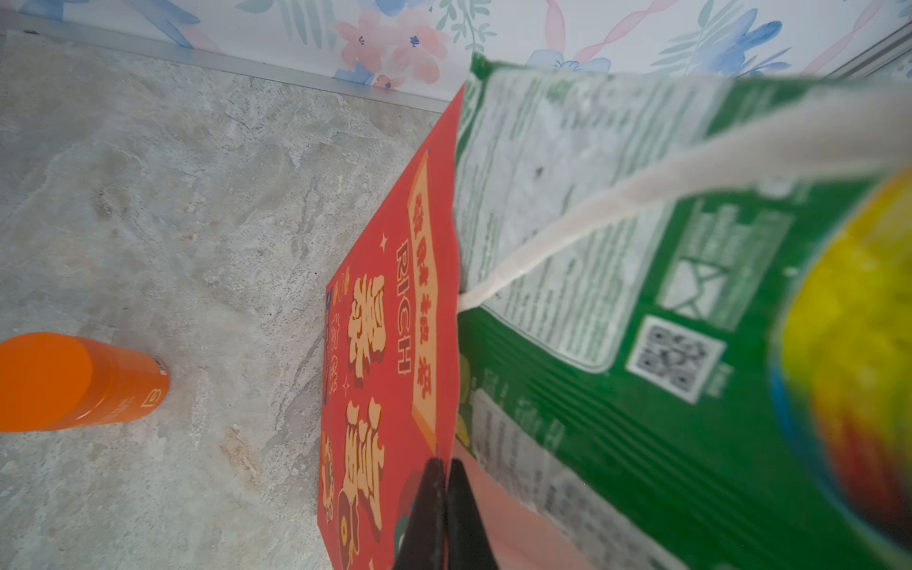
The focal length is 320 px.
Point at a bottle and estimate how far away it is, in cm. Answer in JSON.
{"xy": [73, 381], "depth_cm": 18.1}
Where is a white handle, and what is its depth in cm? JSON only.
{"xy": [592, 208], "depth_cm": 7.0}
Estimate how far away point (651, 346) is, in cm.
6.4
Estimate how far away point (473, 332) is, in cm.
9.8
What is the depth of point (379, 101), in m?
0.439
